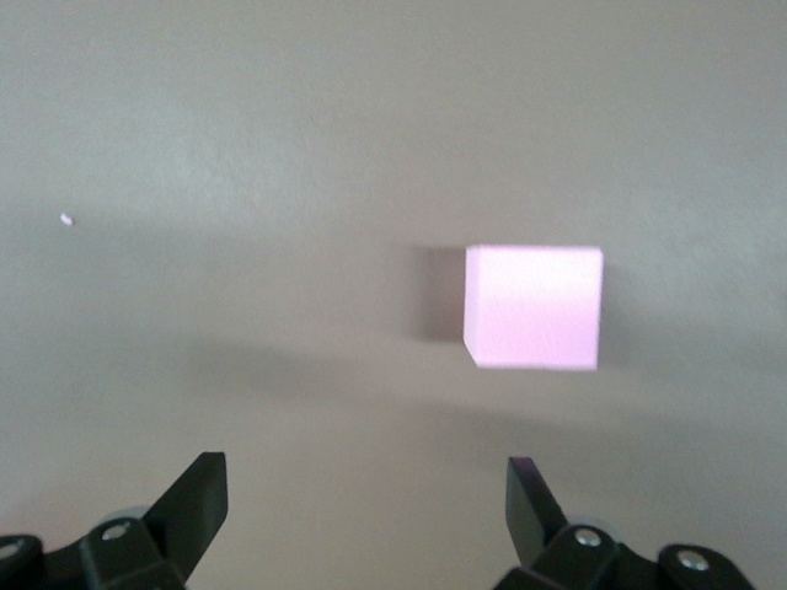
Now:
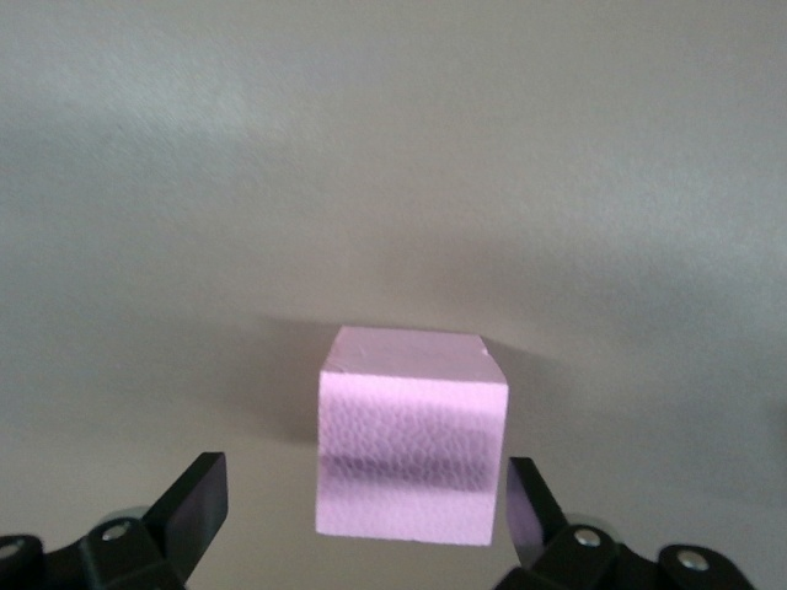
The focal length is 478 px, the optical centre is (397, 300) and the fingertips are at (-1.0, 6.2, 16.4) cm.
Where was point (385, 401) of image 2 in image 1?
[517, 272]
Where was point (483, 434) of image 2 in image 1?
[585, 297]
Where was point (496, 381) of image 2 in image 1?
[594, 248]
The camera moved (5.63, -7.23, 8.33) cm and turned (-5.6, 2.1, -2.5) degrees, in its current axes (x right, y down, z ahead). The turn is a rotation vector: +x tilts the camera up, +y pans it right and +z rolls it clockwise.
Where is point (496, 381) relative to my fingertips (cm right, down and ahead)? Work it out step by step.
Match in image 1: (594, 248)
Lens distortion: small
Corrected for the turn = (594, 248) rotated by (5.6, -2.1, 2.5) degrees = (580, 210)
Shift in y = 210 − 381 = -171 px
Pixels from centre = 210 − 300 = -90 px
Depth = (focal length × move down − pixels from centre × move ahead) / shift = (478 × (-7.23) − (-90) × 8.33) / (-171) = (-3455.94 − (-749.7)) / (-171) = -2706.24 / (-171) = 15.8 cm
Right of the camera = (x − centre x) × depth / focal length = (496 − 397) × 15.8 / 478 = 3.3 cm
Down from the camera = (y − centre y) × depth / focal length = (381 − 300) × 15.8 / 478 = 2.7 cm
From the fingertips = (right, down, depth) − fingertips = (3.3, 2.7, 15.8) − (-1.0, 6.2, 16.4) = (4.3, -3.5, -0.6) cm
Between the fingers? no
